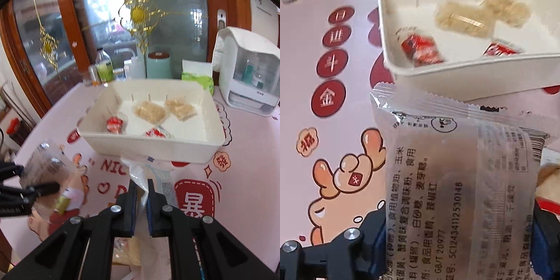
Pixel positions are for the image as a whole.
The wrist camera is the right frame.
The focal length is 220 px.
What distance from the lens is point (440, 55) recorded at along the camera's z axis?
1.011 feet

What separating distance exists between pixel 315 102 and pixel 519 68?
26.6cm

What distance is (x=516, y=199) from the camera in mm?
85

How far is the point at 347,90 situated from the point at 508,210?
26.7 cm

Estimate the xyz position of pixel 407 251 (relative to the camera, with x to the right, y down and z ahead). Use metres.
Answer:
(-0.006, 0.044, 0.080)

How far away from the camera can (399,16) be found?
35.0 cm

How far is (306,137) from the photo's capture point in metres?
0.27

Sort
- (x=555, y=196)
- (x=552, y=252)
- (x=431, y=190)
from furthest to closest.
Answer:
(x=555, y=196)
(x=431, y=190)
(x=552, y=252)

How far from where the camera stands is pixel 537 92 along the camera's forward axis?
0.28m

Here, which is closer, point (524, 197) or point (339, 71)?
point (524, 197)

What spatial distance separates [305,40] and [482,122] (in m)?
0.38

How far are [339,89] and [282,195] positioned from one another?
161 millimetres

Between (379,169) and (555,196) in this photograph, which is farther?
(379,169)

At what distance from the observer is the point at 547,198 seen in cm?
19.8

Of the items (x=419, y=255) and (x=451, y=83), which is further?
(x=451, y=83)

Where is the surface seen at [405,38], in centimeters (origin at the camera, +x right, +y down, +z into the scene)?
(-2.4, -14.2, 29.5)

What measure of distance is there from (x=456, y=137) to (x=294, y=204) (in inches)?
9.29

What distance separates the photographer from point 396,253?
0.08m

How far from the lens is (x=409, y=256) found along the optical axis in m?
0.08

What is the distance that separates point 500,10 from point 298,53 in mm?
364

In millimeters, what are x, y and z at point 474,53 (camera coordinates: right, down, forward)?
(78, -129, 310)

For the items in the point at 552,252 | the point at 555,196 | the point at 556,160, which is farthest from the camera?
the point at 556,160

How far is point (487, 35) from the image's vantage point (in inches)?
12.82
